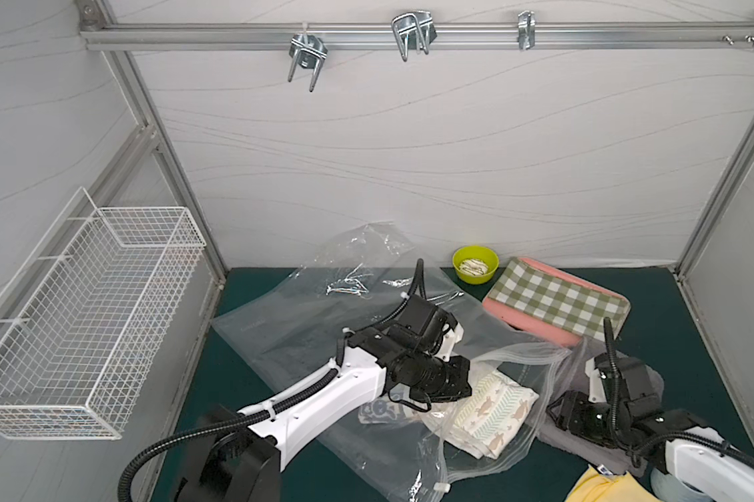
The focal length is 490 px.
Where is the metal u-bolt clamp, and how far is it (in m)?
(306, 49), 0.802 m
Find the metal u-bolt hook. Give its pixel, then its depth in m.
(412, 31), 0.788 m
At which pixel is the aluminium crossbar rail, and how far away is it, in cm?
(96, 36), 78.4 cm
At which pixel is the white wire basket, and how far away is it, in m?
(69, 349), 0.697 m
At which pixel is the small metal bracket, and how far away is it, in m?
(526, 33), 0.795 m
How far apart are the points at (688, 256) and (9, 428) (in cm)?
134.7
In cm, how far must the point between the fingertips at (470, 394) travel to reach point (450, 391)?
10.6
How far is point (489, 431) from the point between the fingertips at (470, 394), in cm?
11.0
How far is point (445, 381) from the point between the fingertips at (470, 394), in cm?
11.0
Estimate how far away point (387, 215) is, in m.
1.145
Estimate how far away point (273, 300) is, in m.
1.155
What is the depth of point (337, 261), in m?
1.175
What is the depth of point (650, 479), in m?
0.894
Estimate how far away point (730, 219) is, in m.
1.116
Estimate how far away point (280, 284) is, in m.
1.178
